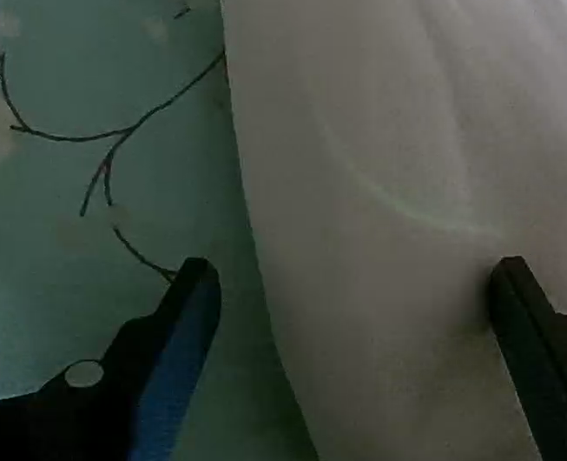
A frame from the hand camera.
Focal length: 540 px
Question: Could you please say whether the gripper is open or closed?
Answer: The gripper is open, with its two fingers spread apart.

Question: What is the distance between the camera and the point at (450, 85), in meters? A rough figure will do.
Answer: 0.12 m

Question: For this image, determine the depth of the spot at pixel (63, 177). I need it in meters. A rough figure will do.
Answer: 0.15 m

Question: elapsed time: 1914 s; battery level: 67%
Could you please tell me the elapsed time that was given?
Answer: The elapsed time is 1914 s.

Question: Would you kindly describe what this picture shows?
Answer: A gripper's two dark fingers are positioned over a plain pale cloth and a green fabric with a branch-like print, in dim light.

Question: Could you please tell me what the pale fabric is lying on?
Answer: The pale fabric is lying on a green surface printed with dark, branch-like lines.

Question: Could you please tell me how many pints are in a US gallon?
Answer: 8 pints

